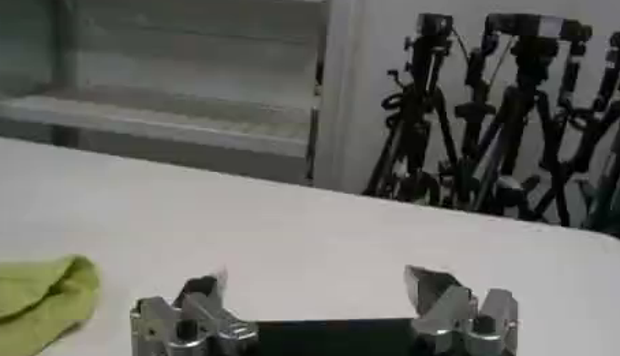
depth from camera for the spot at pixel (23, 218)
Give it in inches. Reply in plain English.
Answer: Around 19.0 in.
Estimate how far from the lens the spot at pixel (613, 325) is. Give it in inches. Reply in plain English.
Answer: Somewhere near 15.8 in.
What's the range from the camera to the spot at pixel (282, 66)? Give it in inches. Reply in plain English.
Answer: Around 56.9 in.
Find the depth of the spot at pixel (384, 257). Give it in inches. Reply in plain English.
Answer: About 18.8 in.
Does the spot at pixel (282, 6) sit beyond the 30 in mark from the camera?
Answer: Yes.
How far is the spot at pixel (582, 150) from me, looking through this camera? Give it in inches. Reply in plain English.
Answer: Roughly 50.8 in.
